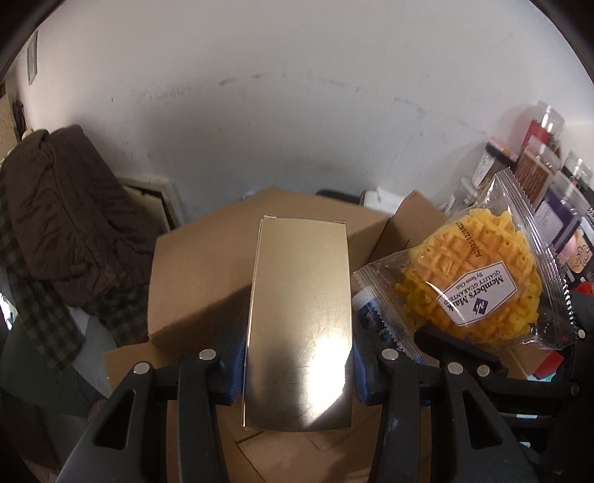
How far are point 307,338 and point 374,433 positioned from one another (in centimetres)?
16.5

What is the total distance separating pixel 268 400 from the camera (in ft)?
0.249

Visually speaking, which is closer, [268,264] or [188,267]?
[268,264]

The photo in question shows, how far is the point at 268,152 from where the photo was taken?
413mm

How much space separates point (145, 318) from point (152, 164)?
1.419ft

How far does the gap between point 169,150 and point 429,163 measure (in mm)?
585

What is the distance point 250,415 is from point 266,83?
0.423 metres

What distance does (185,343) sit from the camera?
0.475ft

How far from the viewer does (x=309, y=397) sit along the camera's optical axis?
77 millimetres

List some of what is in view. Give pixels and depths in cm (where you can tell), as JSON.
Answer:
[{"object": "brown coat", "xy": [70, 215]}, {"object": "shiny gold box", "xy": [300, 319], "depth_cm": 9.2}]

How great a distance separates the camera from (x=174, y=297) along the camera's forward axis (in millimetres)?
156

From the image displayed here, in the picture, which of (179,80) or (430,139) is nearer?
(430,139)

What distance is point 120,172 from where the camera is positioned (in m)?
0.606

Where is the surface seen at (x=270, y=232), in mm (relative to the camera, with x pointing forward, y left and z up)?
(111, 12, 9)

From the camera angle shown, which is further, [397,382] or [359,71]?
[359,71]

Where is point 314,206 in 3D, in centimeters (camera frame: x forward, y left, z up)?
(26.7, -2.2, 5.4)

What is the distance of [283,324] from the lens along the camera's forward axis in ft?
0.299

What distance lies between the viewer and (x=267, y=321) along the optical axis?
0.299 feet
